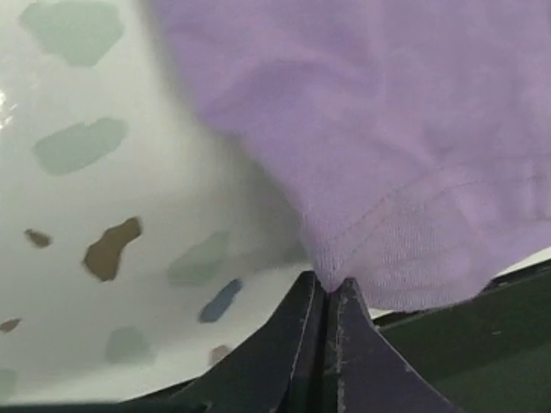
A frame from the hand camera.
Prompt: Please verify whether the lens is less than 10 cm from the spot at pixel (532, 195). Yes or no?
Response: no

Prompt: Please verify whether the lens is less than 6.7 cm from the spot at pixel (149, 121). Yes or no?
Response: no

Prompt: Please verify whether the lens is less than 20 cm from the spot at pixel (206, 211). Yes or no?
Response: yes

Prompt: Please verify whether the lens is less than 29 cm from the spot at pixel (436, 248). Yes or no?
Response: yes

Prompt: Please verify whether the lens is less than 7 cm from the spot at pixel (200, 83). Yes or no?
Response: no

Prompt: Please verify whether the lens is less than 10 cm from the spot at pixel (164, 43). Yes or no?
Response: no

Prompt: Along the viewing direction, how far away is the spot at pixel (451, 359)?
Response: 19.8 cm

